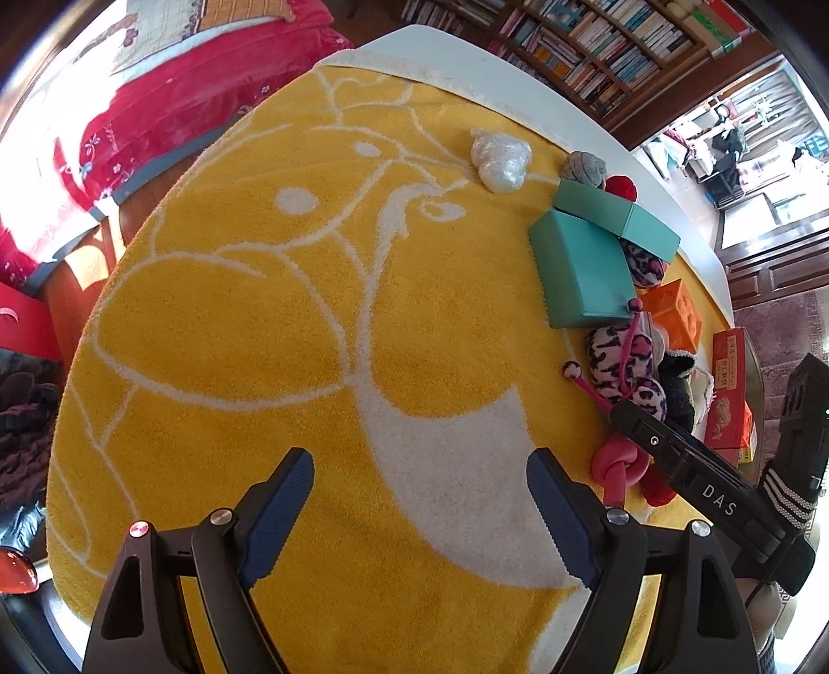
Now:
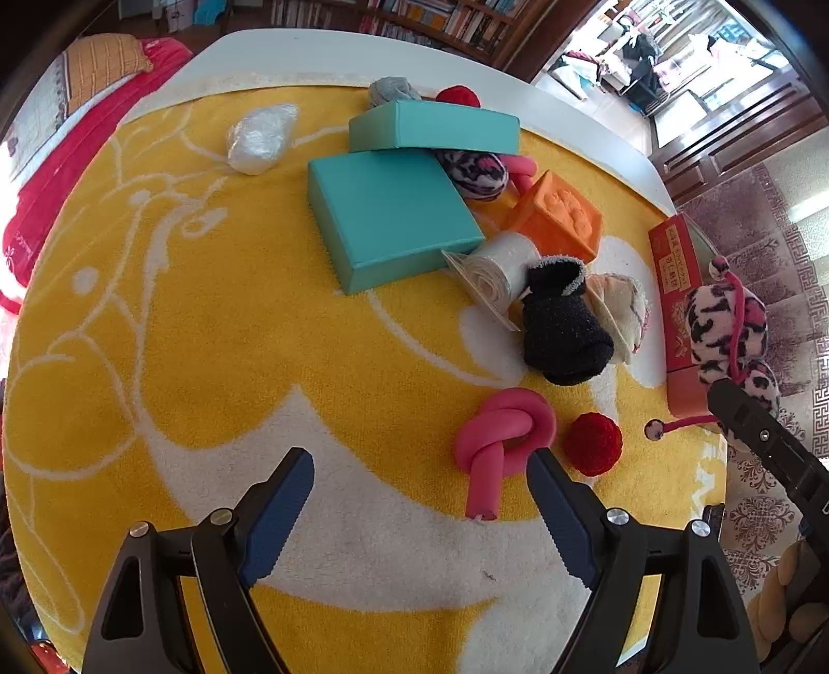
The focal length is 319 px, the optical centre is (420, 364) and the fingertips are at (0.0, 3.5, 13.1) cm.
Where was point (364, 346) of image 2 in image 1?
[557, 370]
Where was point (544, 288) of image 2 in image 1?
[670, 369]
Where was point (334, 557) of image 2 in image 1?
[501, 530]
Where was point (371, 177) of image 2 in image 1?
[588, 244]
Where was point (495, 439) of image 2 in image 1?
[621, 459]
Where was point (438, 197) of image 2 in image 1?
[623, 278]
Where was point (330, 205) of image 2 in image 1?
[569, 257]
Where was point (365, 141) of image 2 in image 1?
[585, 211]
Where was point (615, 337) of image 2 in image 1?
[694, 413]
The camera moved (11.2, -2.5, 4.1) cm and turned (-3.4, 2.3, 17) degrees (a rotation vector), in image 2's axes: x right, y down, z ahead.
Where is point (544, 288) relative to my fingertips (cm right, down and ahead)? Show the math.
Match in image 1: (670, 369)
Lens distortion: too large to triangulate
Depth by eye ≈ 16.9 cm
Right of the camera ≈ 7.1 cm
Down from the camera ≈ -4.4 cm
Offset = (right, down, depth) - fingertips = (7.1, -4.4, 16.9) - (0.0, 3.5, 13.1) = (7.1, -7.9, 3.8) cm
Would the fingertips close on that exact spot? no
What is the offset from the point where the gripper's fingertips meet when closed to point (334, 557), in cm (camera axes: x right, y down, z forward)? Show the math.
Match in image 1: (501, 530)
Lens distortion: too large to triangulate
Depth by eye ≈ 13.9 cm
Right of the camera ≈ -4.4 cm
Down from the camera ≈ 9.9 cm
Offset = (right, down, depth) - fingertips = (-4.4, 9.9, 13.9) - (0.0, 3.5, 13.1) = (-4.4, 6.4, 0.8) cm
Would the fingertips close on that exact spot? no
